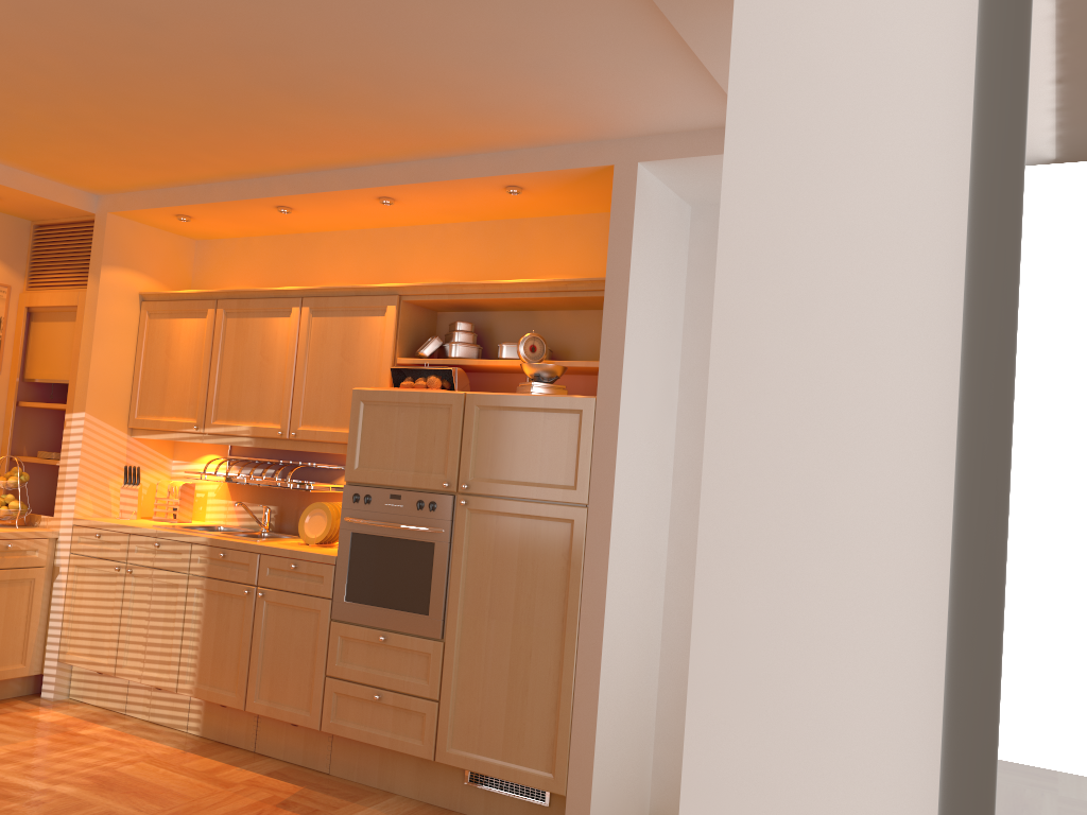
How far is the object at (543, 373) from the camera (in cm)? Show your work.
Edge pixels: (520, 363), (566, 367)
Actual span ≈ 19.3 cm
Span in pixels = √((566 − 520)² + (367 − 363)²) = 46 px
Focal length ≈ 940 px
Depth = focal length × actual span ÷ span in pixels = 940 × 19.3 ÷ 46 = 394.4 cm
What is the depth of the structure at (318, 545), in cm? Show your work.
Edge pixels: (303, 545), (338, 544)
Actual span ≈ 16.9 cm
Span in pixels = √((338 − 303)² + (545 − 544)²) = 35 px
Depth = focal length × actual span ÷ span in pixels = 940 × 16.9 ÷ 35 = 453.9 cm
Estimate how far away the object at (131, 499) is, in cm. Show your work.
Edge pixels: (130, 484), (129, 519)
Actual span ≈ 19.0 cm
Span in pixels = √((130 − 129)² + (519 − 484)²) = 35 px
Depth = focal length × actual span ÷ span in pixels = 940 × 19.0 ÷ 35 = 510.3 cm
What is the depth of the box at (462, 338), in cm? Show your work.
Edge pixels: (444, 336), (476, 338)
Actual span ≈ 15.1 cm
Span in pixels = √((476 − 444)² + (338 − 336)²) = 32 px
Depth = focal length × actual span ÷ span in pixels = 940 × 15.1 ÷ 32 = 443.6 cm
